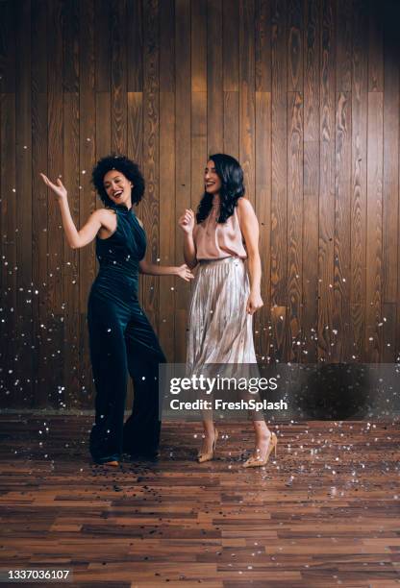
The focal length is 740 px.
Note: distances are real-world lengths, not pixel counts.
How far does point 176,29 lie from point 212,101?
47cm

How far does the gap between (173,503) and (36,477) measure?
68 cm

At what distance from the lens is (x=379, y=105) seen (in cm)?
430

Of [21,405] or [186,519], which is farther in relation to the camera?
[21,405]

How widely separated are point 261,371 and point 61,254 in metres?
1.37

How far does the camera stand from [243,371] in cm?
332

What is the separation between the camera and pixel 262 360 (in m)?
4.36

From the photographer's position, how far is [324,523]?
2596 millimetres

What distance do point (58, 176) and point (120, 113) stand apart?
517 mm

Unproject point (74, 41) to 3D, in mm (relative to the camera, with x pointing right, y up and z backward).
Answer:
(-731, 1469, -4289)

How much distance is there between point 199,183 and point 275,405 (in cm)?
139

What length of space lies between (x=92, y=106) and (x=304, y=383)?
2.05 metres

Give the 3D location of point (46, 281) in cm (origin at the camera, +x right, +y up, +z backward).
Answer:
(-91, 8, -435)

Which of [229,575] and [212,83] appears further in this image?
[212,83]

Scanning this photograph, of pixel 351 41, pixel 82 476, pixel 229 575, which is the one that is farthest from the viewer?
pixel 351 41

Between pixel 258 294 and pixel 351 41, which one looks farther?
pixel 351 41

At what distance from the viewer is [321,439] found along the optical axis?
379cm

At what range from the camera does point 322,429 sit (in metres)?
3.99

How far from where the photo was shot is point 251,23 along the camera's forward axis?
427 centimetres

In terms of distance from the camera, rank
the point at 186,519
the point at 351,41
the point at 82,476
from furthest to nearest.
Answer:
the point at 351,41 > the point at 82,476 > the point at 186,519

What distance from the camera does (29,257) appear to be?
4.36 metres

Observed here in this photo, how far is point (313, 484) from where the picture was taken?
3.04 meters

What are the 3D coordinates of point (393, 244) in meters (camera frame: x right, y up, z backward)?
(1.14, 0.29, -4.34)
